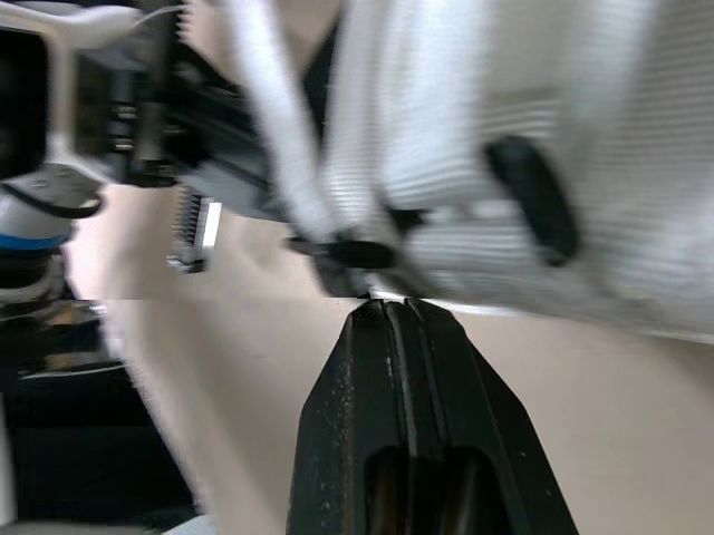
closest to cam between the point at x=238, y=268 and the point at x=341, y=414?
the point at x=341, y=414
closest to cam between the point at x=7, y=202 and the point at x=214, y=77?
the point at x=214, y=77
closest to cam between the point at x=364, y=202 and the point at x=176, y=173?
the point at x=364, y=202
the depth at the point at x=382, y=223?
7.9 centimeters
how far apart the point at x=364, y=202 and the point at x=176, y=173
8.2 centimeters
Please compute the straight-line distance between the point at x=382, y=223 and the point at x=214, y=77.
9.3 centimeters
